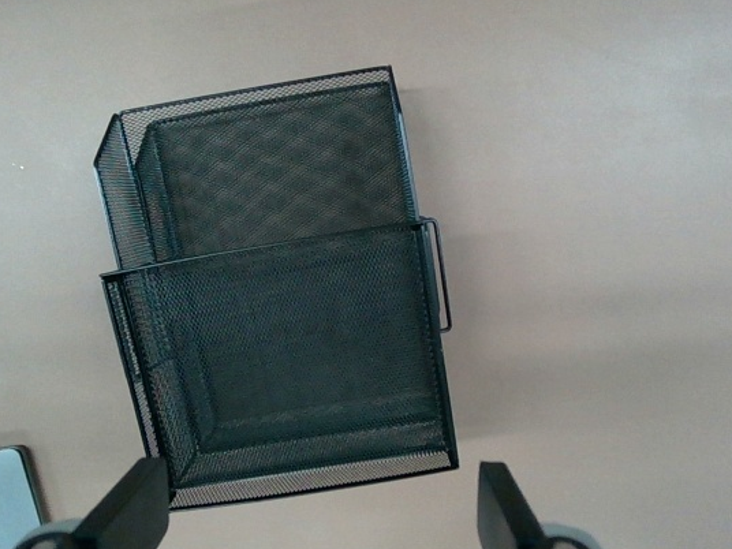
Farther one, the spot at pixel (234,482) or the spot at pixel (661,231)?
(1) the spot at pixel (661,231)
(2) the spot at pixel (234,482)
1
Work out how far the spot at pixel (546,391) is from the camera's viewpoint.
(1) 6in
(2) 11in
(3) 22in
(4) 3in
3
camera to the spot at pixel (58,378) distance pls
(1) 47in
(2) 22in
2
Let me know the depth of the spot at pixel (493,545).
(1) 8in
(2) 5in
2
Guess how far the spot at pixel (478,324) is from the lens.
(1) 43in
(2) 86in
(3) 22in
3
